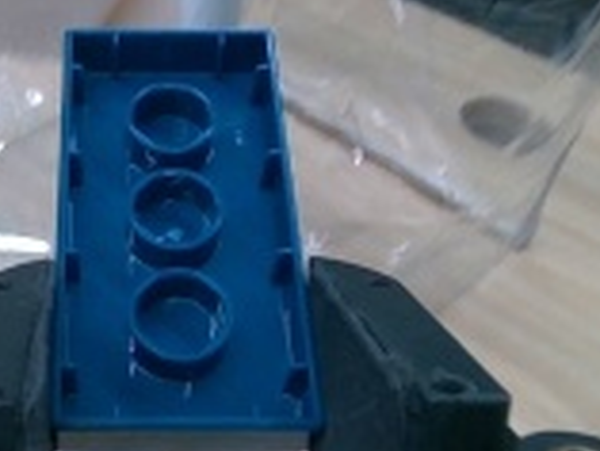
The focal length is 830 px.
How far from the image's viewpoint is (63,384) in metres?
0.089

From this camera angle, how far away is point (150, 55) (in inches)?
5.31

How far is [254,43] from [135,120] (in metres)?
0.026

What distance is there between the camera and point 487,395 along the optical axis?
0.242ft

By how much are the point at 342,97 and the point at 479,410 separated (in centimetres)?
39.3

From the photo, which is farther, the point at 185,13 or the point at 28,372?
the point at 185,13

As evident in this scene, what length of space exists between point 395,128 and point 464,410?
38.2 centimetres

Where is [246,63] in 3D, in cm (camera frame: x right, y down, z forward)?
(-0.9, -2.7, 14.0)

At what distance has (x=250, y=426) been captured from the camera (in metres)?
0.089

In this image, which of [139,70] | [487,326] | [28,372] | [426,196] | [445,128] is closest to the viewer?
[28,372]

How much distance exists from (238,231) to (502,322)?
27.1 centimetres

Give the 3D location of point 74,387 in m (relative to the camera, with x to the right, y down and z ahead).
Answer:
(-0.025, 0.018, 0.091)

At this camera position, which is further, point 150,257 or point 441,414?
point 150,257

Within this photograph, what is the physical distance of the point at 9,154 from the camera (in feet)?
1.229

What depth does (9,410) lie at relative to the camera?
6.5 centimetres

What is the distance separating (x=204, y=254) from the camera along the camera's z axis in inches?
4.21

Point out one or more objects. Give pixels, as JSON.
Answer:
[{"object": "long dark blue brick", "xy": [181, 238]}]

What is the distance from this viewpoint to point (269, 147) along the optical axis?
126mm
